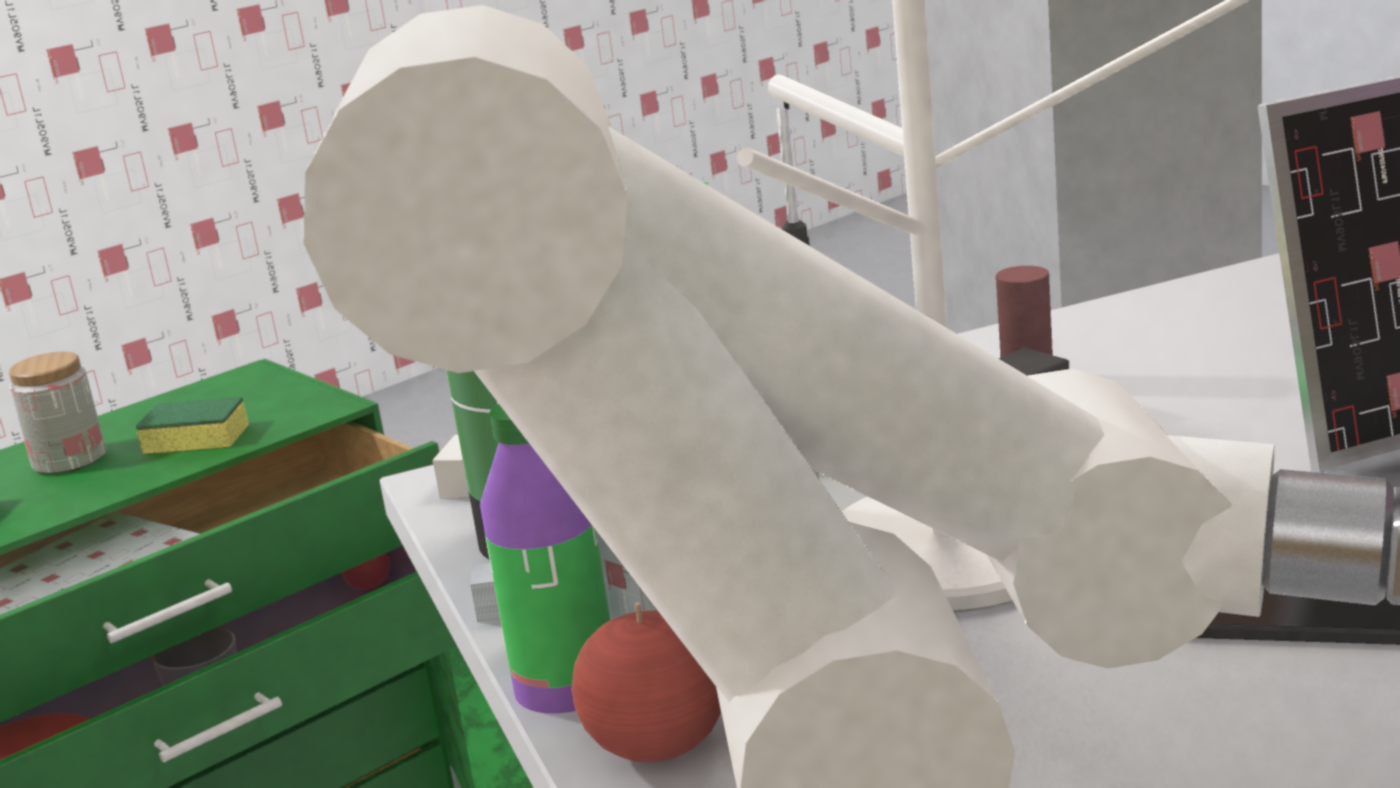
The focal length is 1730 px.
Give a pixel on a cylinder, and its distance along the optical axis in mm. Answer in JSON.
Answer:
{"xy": [1024, 309], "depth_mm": 1164}

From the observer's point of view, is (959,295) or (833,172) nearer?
(959,295)

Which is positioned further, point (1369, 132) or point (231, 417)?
point (231, 417)

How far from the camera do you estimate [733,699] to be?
0.58 metres

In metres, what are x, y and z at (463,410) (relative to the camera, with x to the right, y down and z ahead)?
(-0.137, 0.010, 1.006)

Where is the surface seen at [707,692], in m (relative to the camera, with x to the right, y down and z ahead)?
(0.003, 0.137, 0.795)

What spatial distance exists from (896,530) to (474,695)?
4.457 ft

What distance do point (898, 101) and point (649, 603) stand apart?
4.23 metres

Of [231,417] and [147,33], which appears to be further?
[147,33]

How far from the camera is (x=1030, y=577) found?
0.67 meters

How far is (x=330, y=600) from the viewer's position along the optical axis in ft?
7.22

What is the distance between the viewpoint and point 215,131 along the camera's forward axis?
3617mm

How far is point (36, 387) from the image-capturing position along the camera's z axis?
2026mm

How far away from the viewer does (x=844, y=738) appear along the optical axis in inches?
21.89

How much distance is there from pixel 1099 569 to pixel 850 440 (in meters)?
0.14

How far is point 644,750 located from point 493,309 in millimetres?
354

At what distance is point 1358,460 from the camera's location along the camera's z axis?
1.00m

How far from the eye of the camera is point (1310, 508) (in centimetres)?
66.7
